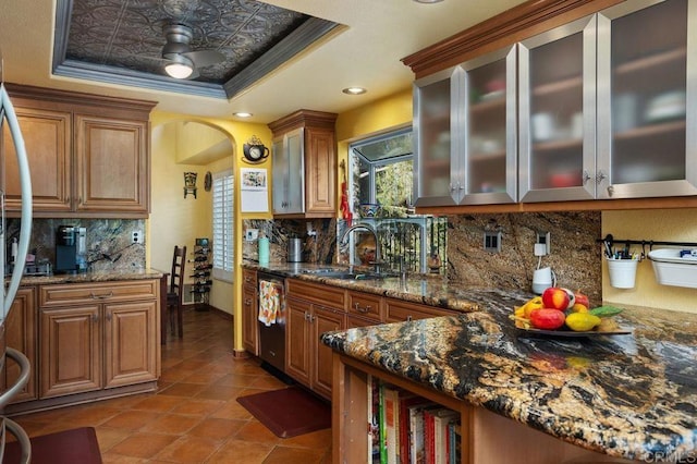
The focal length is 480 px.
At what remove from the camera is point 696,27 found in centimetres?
162

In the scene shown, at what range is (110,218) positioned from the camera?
4.05 meters

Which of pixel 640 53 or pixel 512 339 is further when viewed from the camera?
pixel 640 53

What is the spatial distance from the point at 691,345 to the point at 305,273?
8.90ft

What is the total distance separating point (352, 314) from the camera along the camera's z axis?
3.08 metres

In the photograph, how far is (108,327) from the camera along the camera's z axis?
3592 mm

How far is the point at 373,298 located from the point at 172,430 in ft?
5.10

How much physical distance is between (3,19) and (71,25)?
0.56 m

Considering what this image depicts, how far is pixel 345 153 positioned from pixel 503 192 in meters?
2.41

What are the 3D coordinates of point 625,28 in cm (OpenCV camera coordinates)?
(106, -78, 183)

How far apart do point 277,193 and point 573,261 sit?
10.3 feet

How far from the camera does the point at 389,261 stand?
153 inches

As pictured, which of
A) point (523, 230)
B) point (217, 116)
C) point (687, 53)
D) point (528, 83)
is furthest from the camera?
point (217, 116)

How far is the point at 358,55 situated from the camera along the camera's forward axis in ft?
9.45

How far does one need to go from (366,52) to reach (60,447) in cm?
296

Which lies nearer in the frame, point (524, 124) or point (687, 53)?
point (687, 53)

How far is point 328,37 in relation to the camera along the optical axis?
267cm

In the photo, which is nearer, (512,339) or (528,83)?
(512,339)

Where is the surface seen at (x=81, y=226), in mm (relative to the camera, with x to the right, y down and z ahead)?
(-2305, -52, 4109)

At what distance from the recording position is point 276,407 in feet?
11.2

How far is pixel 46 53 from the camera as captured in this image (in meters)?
2.91

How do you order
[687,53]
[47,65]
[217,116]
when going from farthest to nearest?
[217,116] > [47,65] > [687,53]

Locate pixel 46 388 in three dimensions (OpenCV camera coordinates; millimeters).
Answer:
(-2136, 1105, 3369)
